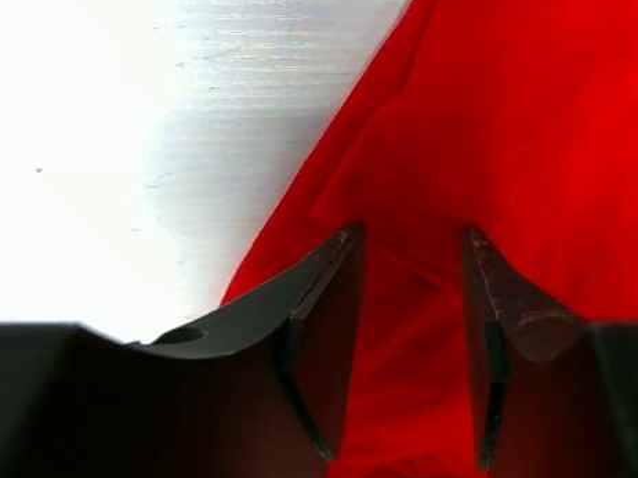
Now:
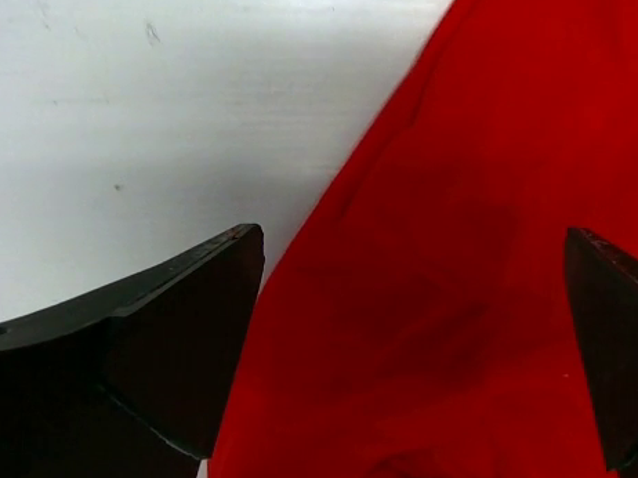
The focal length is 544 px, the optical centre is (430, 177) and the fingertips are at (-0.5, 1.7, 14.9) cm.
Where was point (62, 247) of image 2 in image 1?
out of view
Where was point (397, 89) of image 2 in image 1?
[390, 34]
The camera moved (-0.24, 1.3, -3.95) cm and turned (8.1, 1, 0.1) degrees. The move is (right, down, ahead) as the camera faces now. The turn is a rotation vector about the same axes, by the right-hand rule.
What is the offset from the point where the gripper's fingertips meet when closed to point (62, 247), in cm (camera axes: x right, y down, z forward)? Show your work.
Same point in image 1: out of view, so can't triangulate
Depth by eye ~ 18.3 cm
Right of the camera = (x - centre x) * depth / focal length = (62 - 430) * 18.3 / 544 = -12.4 cm
Down from the camera = (y - centre y) * depth / focal length = (247 - 177) * 18.3 / 544 = 2.4 cm
From the fingertips = (right, down, depth) - fingertips = (-12.4, 2.4, 18.3) - (-0.5, 1.7, 14.9) = (-11.9, 0.7, 3.4) cm
Between the fingers? no
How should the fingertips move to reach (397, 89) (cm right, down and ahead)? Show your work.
Same point in image 1: (390, 34)
Lens distortion: small
With the camera's turn undone = (390, 34) rotated by (-8.1, -1, -0.1) degrees = (381, 114)
Parallax in y = 114 - 89 = 25 px
Pixels from centre = 114 - 177 = -63 px
Depth = (focal length * move down - pixels from centre * move ahead) / parallax = (544 * 1.3 - (-63) * (-3.95)) / 25 = (707.2 - 248.85) / 25 = 458.35 / 25 = 18.3 cm
Right of the camera = (x - centre x) * depth / focal length = (397 - 430) * 18.3 / 544 = -1.1 cm
Down from the camera = (y - centre y) * depth / focal length = (89 - 177) * 18.3 / 544 = -3.0 cm
From the fingertips = (right, down, depth) - fingertips = (-1.1, -3.0, 18.3) - (-0.5, 1.7, 14.9) = (-0.6, -4.7, 3.4) cm
Between the fingers? no
